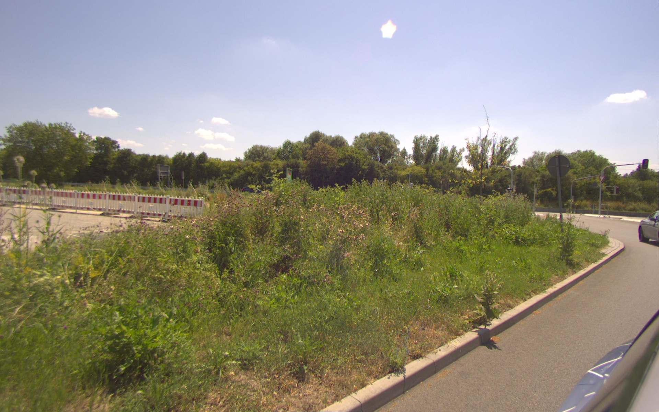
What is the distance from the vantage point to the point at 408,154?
78.4 m

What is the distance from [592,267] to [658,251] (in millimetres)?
6127

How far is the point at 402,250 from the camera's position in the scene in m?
6.54

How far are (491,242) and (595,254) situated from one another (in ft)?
10.6

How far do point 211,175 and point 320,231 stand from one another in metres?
67.4

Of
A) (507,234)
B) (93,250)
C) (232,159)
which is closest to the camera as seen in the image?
(93,250)

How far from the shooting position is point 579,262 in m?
8.18

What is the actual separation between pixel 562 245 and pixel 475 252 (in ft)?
8.38

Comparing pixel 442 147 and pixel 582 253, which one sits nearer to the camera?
pixel 582 253

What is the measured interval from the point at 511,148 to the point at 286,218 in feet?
257

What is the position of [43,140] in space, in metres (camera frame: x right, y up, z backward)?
(-29.66, 6.20, -35.82)

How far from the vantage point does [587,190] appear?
64983 millimetres

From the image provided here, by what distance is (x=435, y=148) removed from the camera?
72866 millimetres

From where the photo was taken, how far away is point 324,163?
217 ft

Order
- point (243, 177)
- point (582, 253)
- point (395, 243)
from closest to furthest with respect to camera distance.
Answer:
point (395, 243), point (582, 253), point (243, 177)

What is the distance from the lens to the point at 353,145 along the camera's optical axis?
75331 millimetres

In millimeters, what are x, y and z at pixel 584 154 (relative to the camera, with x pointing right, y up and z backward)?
(60094, 10632, -78909)

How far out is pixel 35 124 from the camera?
3534cm

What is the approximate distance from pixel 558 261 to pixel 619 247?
5.77 meters

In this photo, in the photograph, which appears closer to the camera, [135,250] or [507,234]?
[135,250]

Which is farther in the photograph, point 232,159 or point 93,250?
point 232,159

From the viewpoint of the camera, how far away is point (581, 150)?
261 feet

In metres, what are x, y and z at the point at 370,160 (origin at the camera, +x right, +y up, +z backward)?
(8.58, 7.70, -64.97)
